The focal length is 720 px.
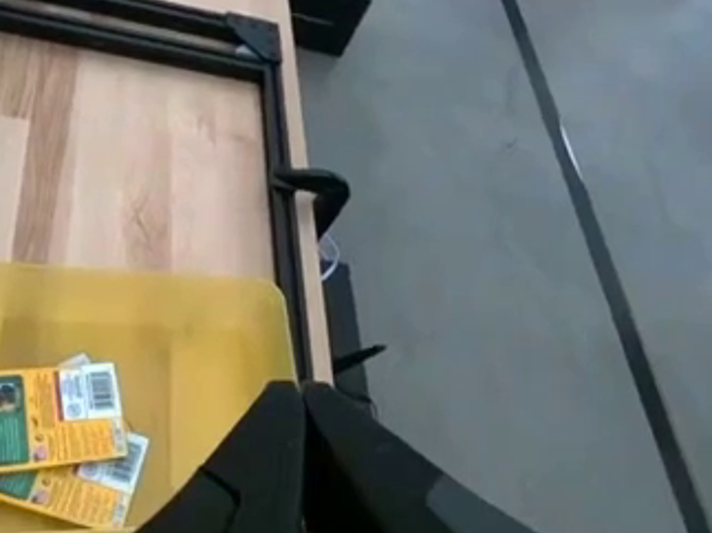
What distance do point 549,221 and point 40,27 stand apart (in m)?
1.88

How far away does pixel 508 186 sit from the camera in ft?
7.62

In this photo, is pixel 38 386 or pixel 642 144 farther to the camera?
pixel 642 144

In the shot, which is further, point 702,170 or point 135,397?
point 702,170

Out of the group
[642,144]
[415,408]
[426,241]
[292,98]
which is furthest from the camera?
[642,144]

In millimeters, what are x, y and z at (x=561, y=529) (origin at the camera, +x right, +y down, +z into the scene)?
(461, 608, 1730)

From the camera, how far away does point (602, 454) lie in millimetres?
1908

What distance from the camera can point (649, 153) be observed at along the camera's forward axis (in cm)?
275.7

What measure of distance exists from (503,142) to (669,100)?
96.0cm

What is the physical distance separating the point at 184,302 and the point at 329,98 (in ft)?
5.66

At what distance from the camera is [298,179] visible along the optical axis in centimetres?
67.8

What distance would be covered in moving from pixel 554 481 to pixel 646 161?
1.38 metres

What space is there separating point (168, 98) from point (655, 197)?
7.421 feet

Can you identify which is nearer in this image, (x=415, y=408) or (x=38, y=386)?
(x=38, y=386)

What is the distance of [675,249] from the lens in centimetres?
251.5

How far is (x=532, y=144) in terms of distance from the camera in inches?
98.37

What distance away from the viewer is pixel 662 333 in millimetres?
2260

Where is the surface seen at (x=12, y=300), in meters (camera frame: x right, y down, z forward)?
(-0.256, 0.025, 0.500)

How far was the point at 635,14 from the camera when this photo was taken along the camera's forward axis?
3.29m

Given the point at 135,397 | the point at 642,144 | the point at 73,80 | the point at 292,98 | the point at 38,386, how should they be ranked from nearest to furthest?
the point at 38,386 → the point at 135,397 → the point at 73,80 → the point at 292,98 → the point at 642,144

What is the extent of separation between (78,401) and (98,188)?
0.717 ft

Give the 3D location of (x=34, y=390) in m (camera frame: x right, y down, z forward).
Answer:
(-0.218, 0.084, 0.455)

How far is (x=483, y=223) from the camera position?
7.165 ft
